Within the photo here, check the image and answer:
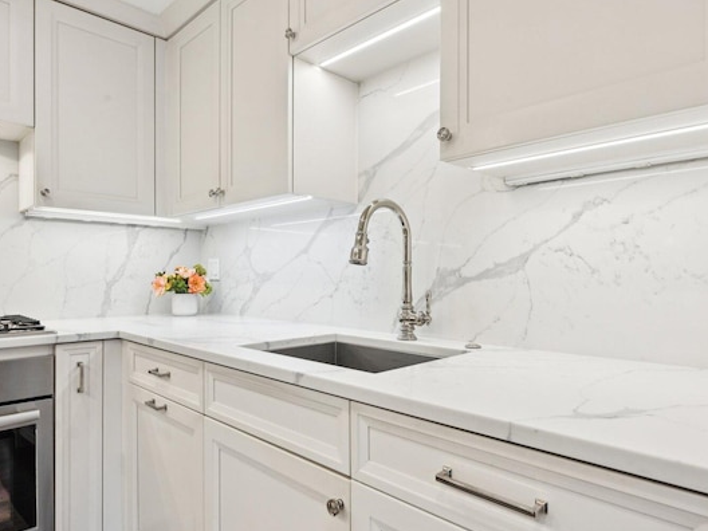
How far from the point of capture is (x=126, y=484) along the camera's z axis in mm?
1958

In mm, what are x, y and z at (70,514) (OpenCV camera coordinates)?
(-1029, 905, 1870)

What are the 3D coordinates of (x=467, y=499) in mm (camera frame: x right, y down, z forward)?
(184, 378, 798)

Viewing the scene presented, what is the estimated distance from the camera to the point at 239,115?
196 centimetres

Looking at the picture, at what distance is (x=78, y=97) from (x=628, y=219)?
221cm

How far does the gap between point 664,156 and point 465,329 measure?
0.72 metres

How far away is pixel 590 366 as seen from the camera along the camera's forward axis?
113cm

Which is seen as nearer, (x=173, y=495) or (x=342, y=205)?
(x=173, y=495)

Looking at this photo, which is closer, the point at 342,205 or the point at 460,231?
the point at 460,231

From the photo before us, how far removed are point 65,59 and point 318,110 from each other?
1.20m

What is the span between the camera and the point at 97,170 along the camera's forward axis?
7.40 feet

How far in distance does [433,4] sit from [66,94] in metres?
1.66

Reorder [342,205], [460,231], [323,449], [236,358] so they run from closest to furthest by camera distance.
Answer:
[323,449], [236,358], [460,231], [342,205]

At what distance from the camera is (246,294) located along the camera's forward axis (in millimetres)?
2481

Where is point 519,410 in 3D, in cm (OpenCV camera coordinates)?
(26, 23, 78)

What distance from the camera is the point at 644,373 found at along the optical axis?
3.44ft

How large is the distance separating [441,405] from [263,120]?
1352mm

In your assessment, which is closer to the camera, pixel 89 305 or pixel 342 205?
pixel 342 205

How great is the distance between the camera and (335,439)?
41.4 inches

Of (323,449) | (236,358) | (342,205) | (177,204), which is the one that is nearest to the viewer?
(323,449)

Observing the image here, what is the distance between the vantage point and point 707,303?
1079mm

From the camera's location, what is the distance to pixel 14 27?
2.05 meters

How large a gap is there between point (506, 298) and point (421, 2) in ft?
2.81
